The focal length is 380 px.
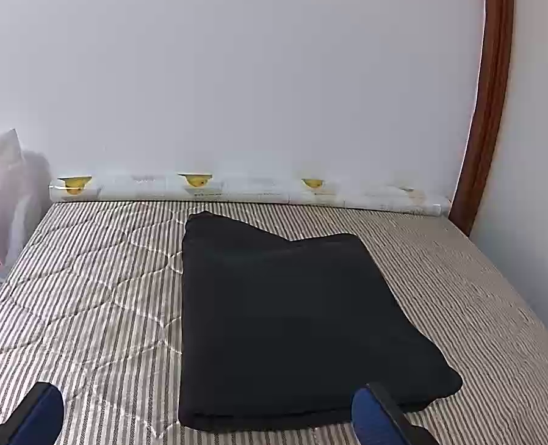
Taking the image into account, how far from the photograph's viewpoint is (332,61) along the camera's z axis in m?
0.692

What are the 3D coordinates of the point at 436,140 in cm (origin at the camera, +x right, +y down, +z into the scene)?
(38.6, -20.1, 80.9)

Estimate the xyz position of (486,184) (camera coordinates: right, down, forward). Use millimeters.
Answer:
(521, -107, 804)

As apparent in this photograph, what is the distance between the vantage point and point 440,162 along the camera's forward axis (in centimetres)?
83.6

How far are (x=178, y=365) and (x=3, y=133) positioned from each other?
53.6 centimetres

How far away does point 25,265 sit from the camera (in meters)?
0.457

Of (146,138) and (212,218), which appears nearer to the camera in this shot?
(212,218)

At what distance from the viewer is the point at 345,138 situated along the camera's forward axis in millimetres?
767

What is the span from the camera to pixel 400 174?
82.8 cm

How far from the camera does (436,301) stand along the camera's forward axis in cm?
51.5

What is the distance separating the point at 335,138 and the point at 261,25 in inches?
10.71

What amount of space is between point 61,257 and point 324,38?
0.614m

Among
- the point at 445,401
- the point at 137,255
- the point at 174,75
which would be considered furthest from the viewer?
the point at 174,75

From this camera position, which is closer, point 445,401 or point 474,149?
point 445,401

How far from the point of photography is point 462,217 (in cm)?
85.3

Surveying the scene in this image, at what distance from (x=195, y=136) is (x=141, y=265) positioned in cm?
30.8

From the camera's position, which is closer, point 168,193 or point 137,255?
point 137,255

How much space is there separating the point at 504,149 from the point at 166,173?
0.756 meters

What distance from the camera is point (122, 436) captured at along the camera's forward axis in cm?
26.1

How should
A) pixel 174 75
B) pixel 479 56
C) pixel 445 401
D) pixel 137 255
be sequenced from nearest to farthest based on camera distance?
1. pixel 445 401
2. pixel 137 255
3. pixel 174 75
4. pixel 479 56

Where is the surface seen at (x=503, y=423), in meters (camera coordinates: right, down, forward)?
(0.272, 0.208, 0.318)

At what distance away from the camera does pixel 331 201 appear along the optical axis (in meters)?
0.760

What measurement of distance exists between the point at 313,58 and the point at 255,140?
0.203m
